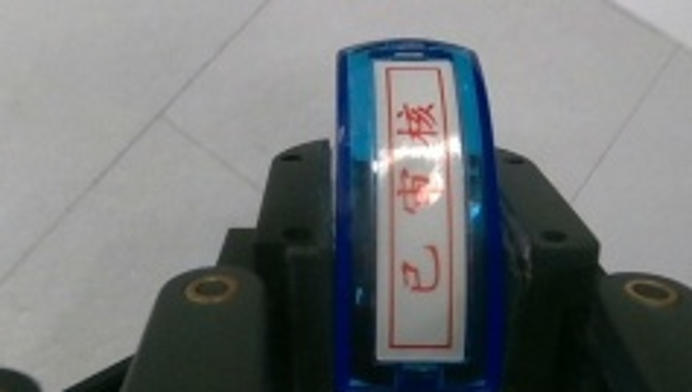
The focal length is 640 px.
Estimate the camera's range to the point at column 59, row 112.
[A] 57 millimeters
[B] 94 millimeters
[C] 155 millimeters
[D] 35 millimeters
[C] 155 millimeters
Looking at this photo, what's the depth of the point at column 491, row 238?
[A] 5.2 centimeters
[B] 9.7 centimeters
[B] 9.7 centimeters
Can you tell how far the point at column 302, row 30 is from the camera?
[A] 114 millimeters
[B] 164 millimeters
[B] 164 millimeters
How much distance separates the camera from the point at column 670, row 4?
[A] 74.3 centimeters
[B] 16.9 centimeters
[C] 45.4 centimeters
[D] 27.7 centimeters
[B] 16.9 centimeters
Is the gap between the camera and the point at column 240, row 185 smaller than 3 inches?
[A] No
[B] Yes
[A] No
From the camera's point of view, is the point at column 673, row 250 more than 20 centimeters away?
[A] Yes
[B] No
[B] No
